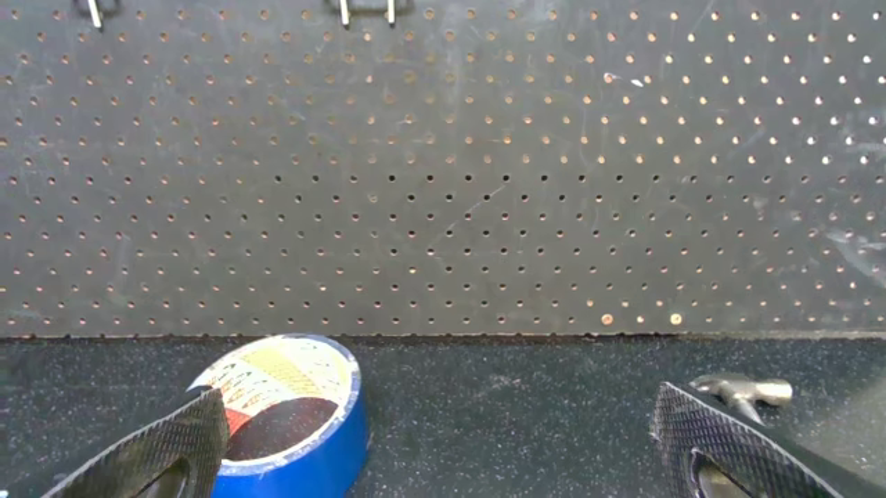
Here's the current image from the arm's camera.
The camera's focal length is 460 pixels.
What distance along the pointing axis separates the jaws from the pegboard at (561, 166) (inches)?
Approx. 8.7 in
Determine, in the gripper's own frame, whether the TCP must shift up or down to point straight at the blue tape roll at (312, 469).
Down
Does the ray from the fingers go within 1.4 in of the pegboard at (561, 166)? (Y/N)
N
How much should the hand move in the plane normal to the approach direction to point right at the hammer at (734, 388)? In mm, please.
176 mm right / 128 mm down
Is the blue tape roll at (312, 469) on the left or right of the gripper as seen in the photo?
Left
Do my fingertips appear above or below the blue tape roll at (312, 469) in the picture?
Above
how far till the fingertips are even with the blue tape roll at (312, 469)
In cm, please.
Approx. 6.3 cm
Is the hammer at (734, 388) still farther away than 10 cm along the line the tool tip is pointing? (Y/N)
Y
